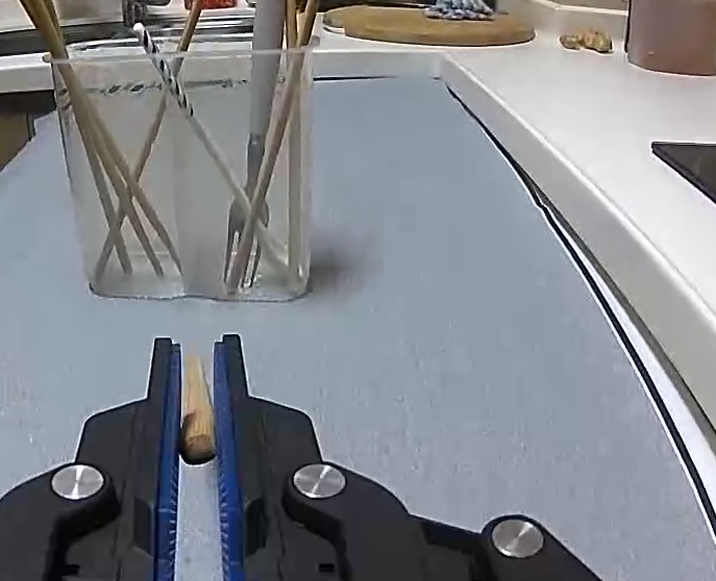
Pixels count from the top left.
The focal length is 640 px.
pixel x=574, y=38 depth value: 88.2 centimeters.
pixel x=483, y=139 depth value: 63.0 centimeters.
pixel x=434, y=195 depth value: 51.7 centimeters.
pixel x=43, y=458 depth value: 25.8 centimeters.
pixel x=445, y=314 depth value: 37.8 centimeters.
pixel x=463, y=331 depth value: 36.4 centimeters.
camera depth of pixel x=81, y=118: 32.2 centimeters.
